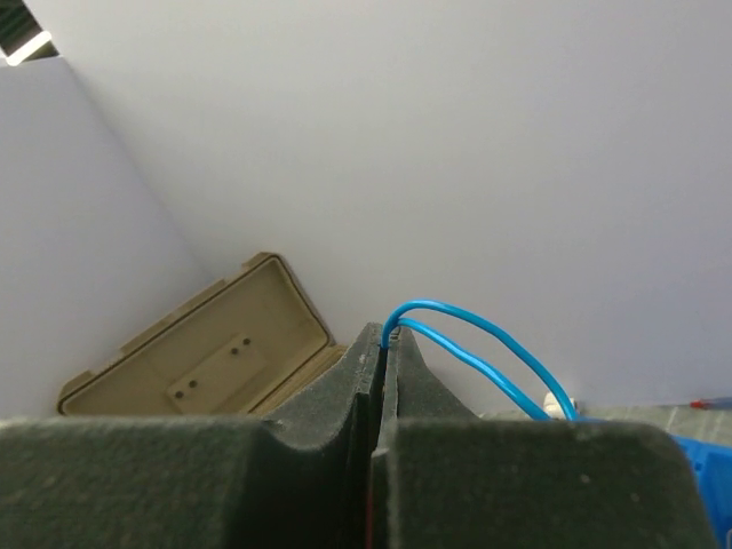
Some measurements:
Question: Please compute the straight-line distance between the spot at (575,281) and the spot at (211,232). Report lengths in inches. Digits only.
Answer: 28.2

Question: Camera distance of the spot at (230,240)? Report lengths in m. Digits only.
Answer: 1.036

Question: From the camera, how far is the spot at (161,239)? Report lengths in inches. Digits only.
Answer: 39.9

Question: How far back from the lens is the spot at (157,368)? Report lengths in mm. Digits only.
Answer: 882

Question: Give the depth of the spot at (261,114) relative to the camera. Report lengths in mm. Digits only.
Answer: 830

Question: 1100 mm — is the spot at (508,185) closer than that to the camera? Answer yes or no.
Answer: yes

